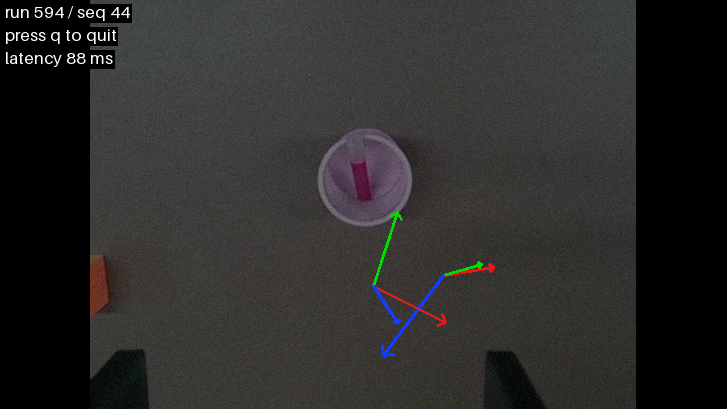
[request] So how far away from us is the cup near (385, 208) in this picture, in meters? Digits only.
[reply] 0.579
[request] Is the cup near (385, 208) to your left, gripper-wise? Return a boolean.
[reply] false
